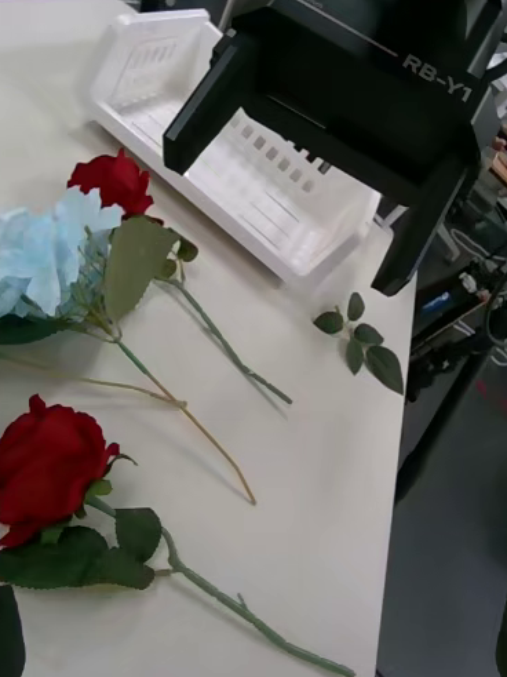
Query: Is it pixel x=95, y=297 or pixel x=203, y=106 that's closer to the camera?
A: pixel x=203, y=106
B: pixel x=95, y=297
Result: A
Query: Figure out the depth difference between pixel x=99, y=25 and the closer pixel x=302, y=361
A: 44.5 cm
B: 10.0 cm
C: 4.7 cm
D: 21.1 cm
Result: D
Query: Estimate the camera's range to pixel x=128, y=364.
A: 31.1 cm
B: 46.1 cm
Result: B
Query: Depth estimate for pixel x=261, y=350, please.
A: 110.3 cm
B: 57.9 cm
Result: B
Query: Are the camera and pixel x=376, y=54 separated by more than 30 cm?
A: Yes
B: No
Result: B
